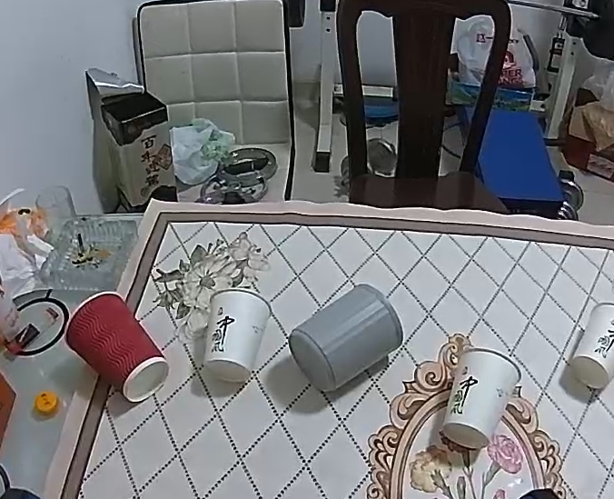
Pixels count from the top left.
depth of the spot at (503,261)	0.766 m
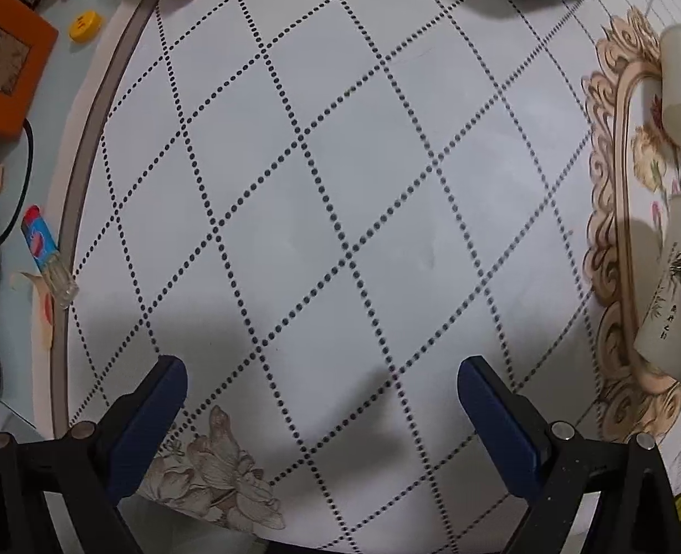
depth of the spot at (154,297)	0.166 m
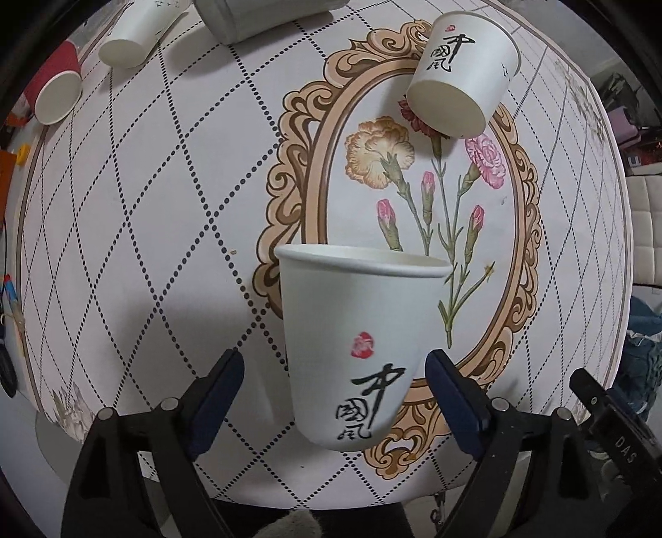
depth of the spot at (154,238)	0.130 m
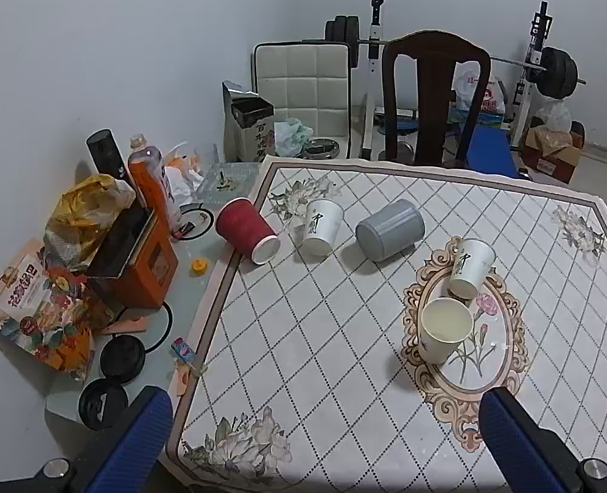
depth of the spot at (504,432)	0.084 m
